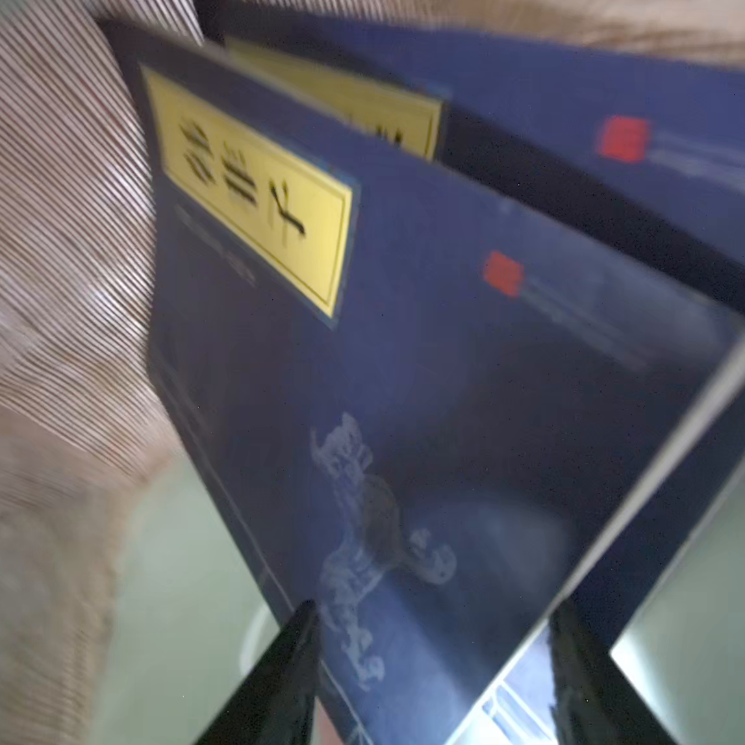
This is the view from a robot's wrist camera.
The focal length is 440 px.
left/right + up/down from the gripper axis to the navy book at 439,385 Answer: 0.1 centimeters right, 4.6 centimeters up
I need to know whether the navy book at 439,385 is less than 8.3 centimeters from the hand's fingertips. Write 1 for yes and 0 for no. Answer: 1
